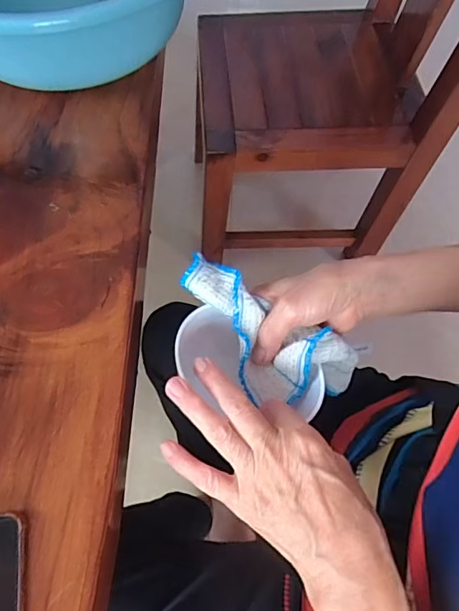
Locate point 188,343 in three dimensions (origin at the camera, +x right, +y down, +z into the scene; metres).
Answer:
(-0.037, 0.031, 0.390)

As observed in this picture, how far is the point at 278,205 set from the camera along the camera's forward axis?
1289 millimetres

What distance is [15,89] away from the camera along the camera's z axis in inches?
17.68

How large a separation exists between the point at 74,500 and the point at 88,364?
9.1 centimetres

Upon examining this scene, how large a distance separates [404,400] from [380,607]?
0.222 meters

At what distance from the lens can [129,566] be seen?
1.682 ft

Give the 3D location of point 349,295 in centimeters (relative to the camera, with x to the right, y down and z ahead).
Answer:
(8.8, -0.9, 37.2)

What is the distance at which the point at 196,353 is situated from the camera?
1.294 ft

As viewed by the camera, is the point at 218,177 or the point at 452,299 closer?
the point at 452,299

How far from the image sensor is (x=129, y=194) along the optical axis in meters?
0.408

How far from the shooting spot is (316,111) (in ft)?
3.245

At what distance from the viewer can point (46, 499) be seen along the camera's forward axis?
29.1 cm

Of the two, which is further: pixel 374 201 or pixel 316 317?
pixel 374 201

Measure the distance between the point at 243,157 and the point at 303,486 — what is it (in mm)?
688

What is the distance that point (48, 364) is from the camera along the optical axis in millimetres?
331

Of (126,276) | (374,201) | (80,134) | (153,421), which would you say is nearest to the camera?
(126,276)

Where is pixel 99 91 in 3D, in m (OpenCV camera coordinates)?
(-0.138, -0.225, 0.461)

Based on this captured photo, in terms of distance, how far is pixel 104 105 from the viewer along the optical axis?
457mm

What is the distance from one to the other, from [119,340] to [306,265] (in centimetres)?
92.2

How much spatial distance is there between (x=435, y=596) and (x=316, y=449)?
9.8cm

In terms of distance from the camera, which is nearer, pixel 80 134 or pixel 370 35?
pixel 80 134

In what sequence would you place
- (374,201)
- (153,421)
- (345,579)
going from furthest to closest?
(374,201) > (153,421) > (345,579)

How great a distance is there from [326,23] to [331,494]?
105.0 cm
